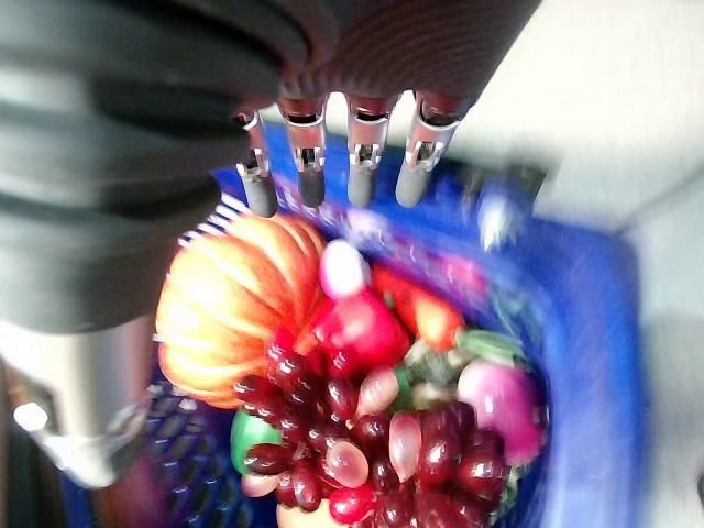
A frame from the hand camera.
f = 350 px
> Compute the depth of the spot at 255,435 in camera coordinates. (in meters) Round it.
about 0.34 m
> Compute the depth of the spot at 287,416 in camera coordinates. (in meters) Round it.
about 0.28 m
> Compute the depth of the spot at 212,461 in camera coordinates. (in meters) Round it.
about 0.36 m
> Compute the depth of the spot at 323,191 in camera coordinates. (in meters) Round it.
about 0.17 m
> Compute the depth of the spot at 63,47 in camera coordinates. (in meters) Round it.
about 0.04 m
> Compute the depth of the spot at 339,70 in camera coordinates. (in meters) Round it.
about 0.08 m
